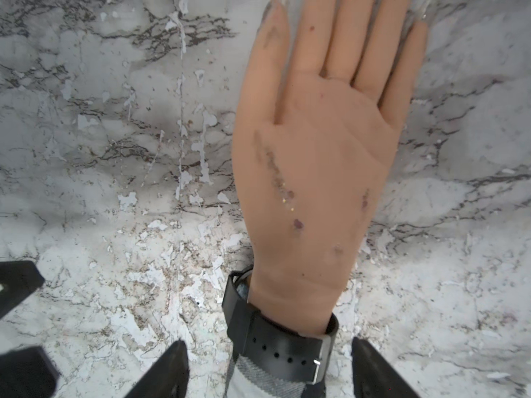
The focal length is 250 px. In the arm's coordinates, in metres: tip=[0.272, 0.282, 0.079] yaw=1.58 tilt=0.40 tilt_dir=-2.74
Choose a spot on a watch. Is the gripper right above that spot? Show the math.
Watch: pixel (292, 354)
Going straight down, the gripper lands at: (270, 331)
Offset right in the picture: about 0.010 m
Offset up in the picture: about -0.009 m
Picture right, in the arm's axes = (cos(yaw), sin(yaw)) = (cos(1.58), sin(1.58)) = (-0.009, 1.000)
Picture up, in the arm's axes = (-sin(yaw), cos(yaw)) = (-1.000, -0.009)
Move = offset right * picture right + offset up * picture up = 0.010 * (-0.009, 1.000) + (-0.009) * (-1.000, -0.009) = (0.009, 0.010) m
New position = tip + move = (0.272, 0.282) + (0.009, 0.010) = (0.281, 0.292) m
Distance to move = sqrt(0.009^2 + 0.010^2) = 0.013 m
Lined up (within 0.02 m)? 0.013 < 0.02, so yes
